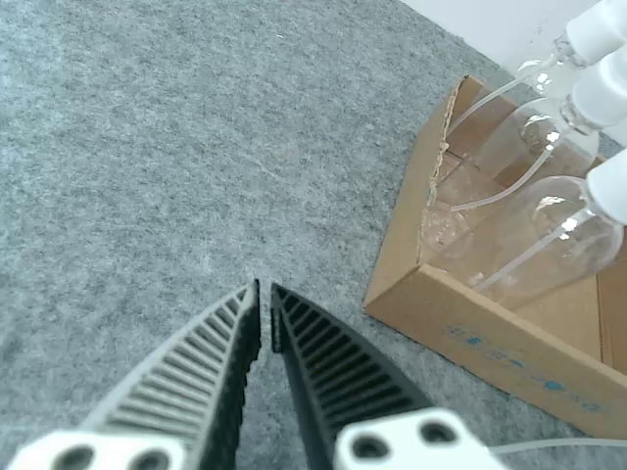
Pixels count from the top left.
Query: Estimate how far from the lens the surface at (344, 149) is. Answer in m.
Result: Its depth is about 0.241m.
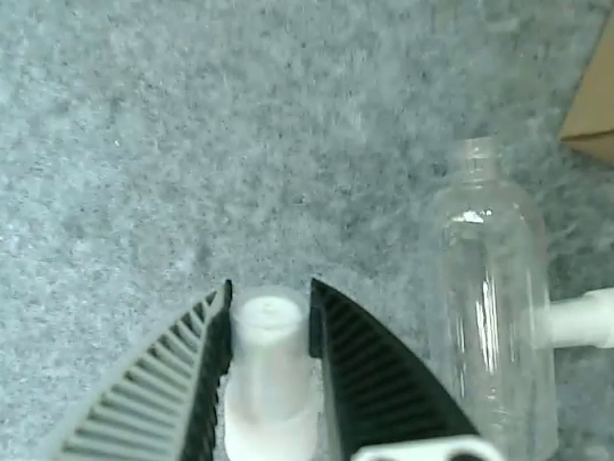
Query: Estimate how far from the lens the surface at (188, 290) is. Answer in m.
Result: Its depth is about 0.206m.
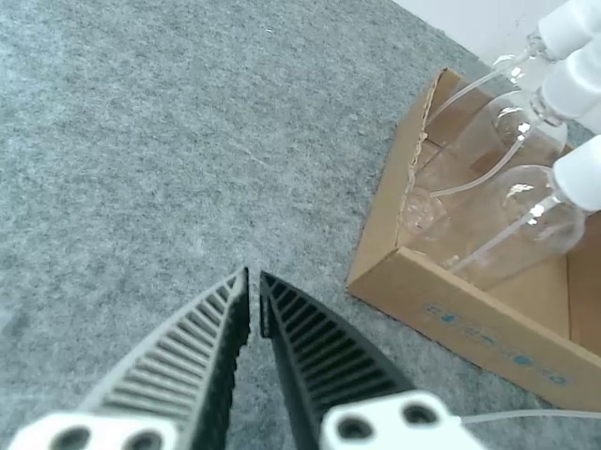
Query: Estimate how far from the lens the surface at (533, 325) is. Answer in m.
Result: Its depth is about 0.176m.
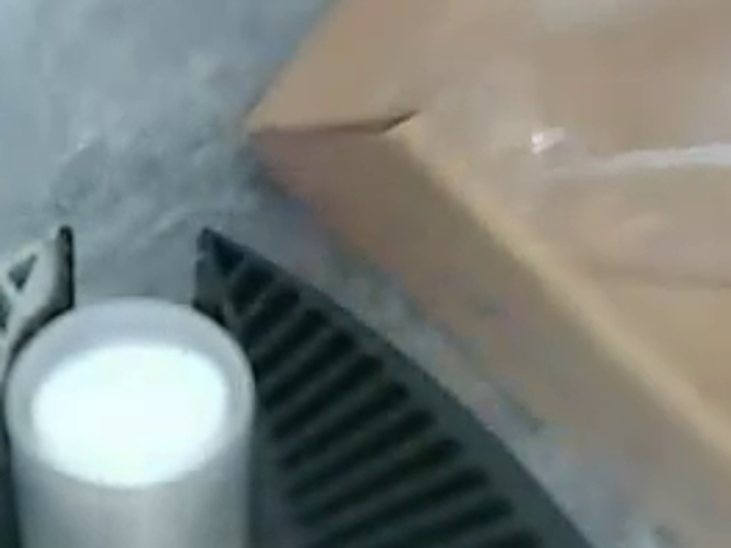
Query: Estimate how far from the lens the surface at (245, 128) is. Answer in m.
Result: Its depth is about 0.207m.
